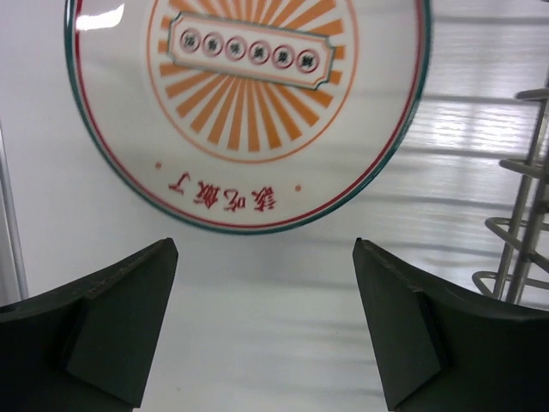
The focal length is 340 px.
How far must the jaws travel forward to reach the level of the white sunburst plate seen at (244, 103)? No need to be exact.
approx. 9 cm
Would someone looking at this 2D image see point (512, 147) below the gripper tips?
no
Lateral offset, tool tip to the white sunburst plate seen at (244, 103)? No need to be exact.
left by 1 cm
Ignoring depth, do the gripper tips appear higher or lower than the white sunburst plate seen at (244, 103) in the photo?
lower
